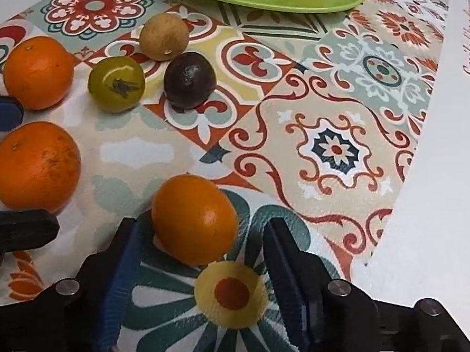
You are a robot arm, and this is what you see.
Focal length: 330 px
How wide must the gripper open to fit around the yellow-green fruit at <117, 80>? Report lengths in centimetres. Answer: About 2.9 cm.
